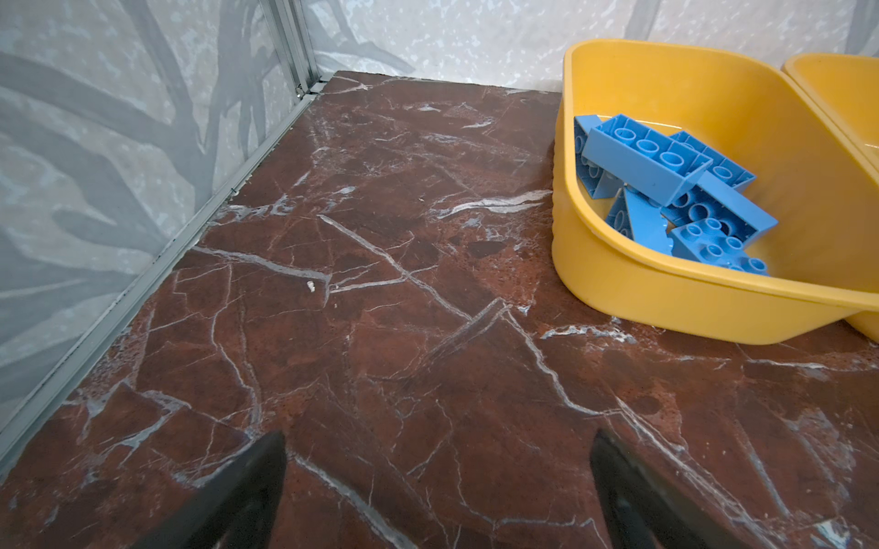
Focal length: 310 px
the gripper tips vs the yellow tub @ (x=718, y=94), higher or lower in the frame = lower
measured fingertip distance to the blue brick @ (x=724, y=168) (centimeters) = 29.2
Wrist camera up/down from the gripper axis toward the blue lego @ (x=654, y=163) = up
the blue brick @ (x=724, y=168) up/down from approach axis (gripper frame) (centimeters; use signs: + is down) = -4.9
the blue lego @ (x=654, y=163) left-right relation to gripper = right
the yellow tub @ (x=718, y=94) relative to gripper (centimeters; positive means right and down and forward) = 24.9, -9.8, 24.1
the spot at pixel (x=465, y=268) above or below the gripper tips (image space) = above
